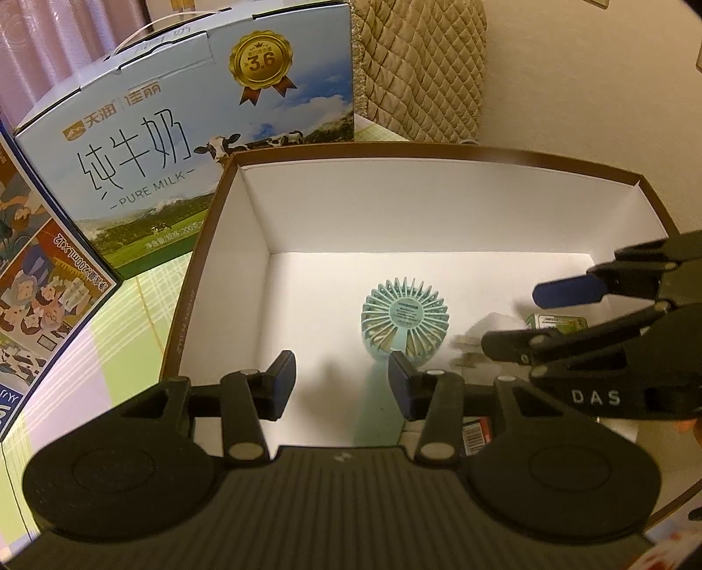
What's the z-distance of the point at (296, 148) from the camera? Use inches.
Somewhere near 8.2 inches.
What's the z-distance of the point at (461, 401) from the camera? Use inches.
Somewhere near 3.2 inches.
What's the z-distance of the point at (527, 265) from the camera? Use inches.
Somewhere near 11.1 inches.
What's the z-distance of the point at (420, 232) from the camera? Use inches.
Somewhere near 10.7 inches.
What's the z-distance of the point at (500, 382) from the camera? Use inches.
Somewhere near 3.4 inches.
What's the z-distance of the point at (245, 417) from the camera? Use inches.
Somewhere near 2.9 inches.
